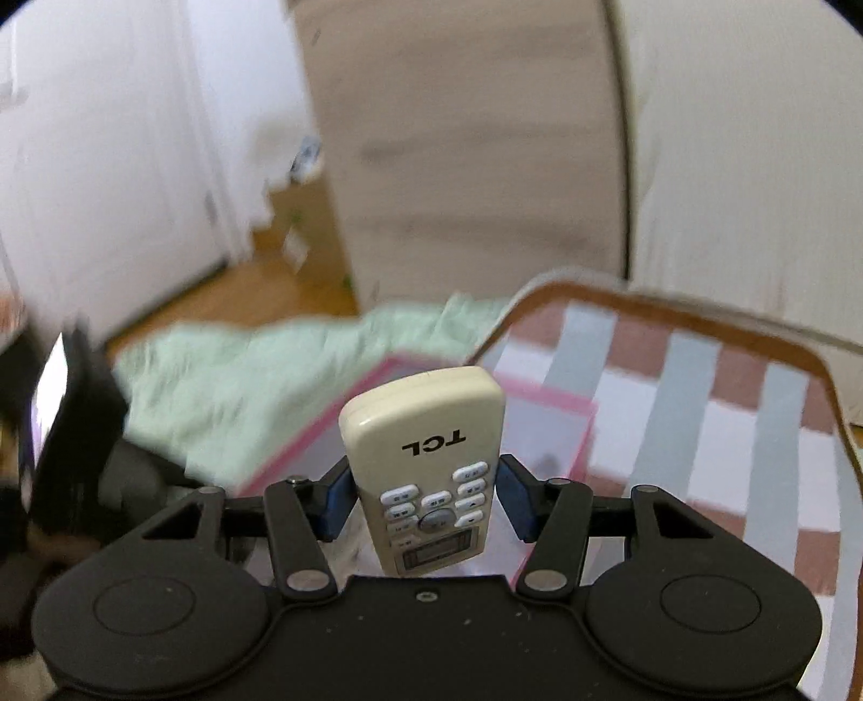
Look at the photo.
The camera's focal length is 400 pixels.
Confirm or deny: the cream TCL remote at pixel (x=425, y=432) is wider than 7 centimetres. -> no
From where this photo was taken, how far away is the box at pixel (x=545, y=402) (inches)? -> Roughly 12.3 inches.
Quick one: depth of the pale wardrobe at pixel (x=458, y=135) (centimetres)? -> Looks like 42.4 centimetres.
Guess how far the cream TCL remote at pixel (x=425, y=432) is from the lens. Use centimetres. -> Roughly 10.8 centimetres.
